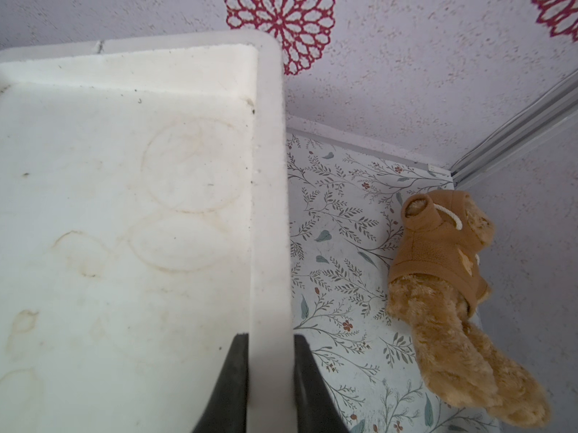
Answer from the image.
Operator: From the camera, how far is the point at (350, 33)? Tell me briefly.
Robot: From the viewpoint of this photo, the point at (350, 33) is 37.6 centimeters away.
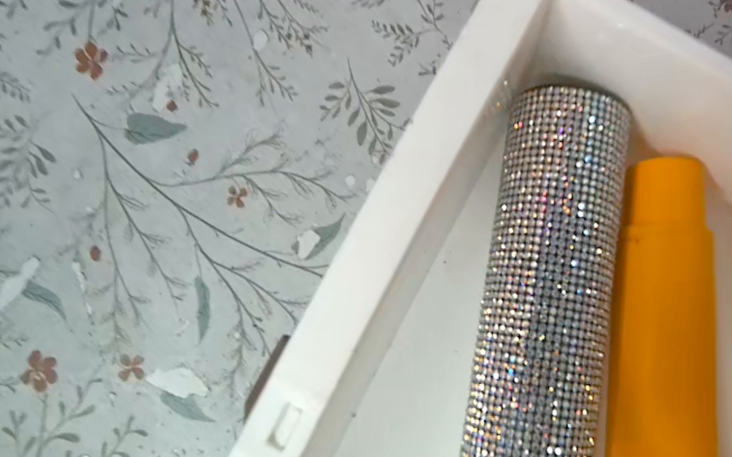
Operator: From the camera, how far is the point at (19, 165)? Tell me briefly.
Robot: From the viewpoint of this photo, the point at (19, 165) is 38.2 centimeters away.
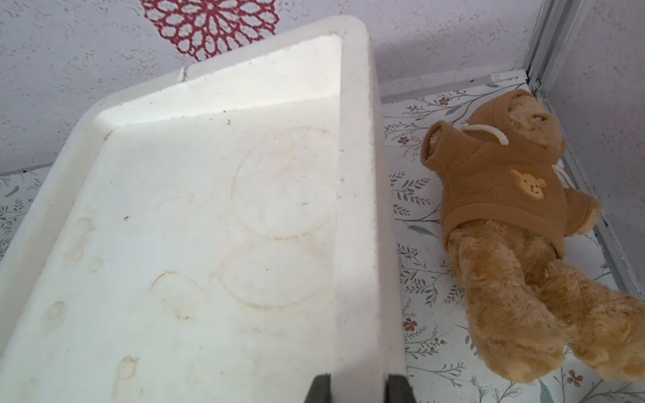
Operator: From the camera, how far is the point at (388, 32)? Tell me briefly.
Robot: From the viewpoint of this photo, the point at (388, 32) is 45.4 centimeters away.
